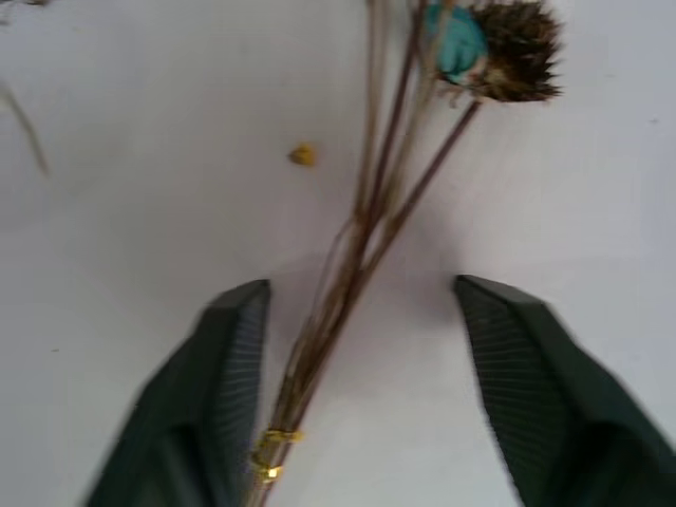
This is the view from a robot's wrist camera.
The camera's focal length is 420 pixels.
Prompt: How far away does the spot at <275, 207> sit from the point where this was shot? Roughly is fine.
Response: Estimated at 11 cm.

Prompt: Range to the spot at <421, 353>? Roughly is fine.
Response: Somewhere near 11 cm.

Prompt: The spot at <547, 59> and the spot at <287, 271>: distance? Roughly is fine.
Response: 8 cm or so.

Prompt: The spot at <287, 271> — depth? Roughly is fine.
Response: About 11 cm from the camera.

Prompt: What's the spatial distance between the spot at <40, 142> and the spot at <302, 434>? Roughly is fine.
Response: 10 cm

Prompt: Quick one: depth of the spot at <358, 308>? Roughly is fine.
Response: About 11 cm.

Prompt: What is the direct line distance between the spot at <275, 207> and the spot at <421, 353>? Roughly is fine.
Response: Approximately 5 cm.

